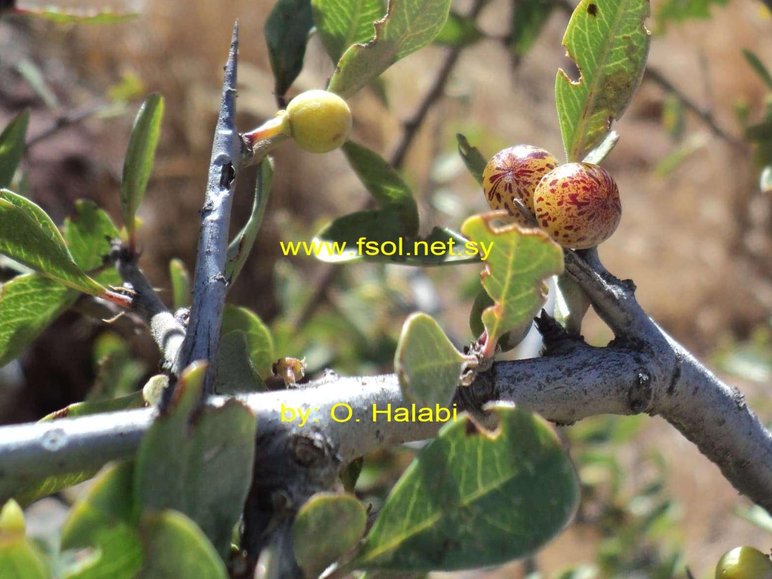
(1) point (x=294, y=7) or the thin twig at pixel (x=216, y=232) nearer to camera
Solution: The thin twig at pixel (x=216, y=232).
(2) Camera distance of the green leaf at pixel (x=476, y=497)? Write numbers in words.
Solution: Four inches.
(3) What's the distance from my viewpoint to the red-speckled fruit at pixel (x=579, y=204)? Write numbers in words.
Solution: Five inches.
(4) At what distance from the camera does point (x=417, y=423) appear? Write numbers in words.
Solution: Five inches.
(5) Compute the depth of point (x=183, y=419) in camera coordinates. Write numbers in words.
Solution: Four inches.
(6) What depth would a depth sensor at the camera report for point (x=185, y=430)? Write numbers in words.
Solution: Four inches.
